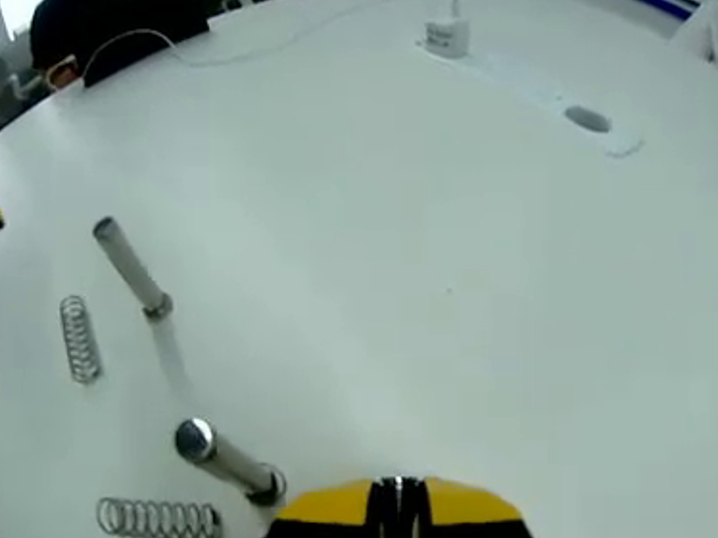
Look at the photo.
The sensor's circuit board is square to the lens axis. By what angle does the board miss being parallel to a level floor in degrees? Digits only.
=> 41
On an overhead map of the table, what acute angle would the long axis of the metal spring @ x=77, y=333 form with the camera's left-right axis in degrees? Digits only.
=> 58
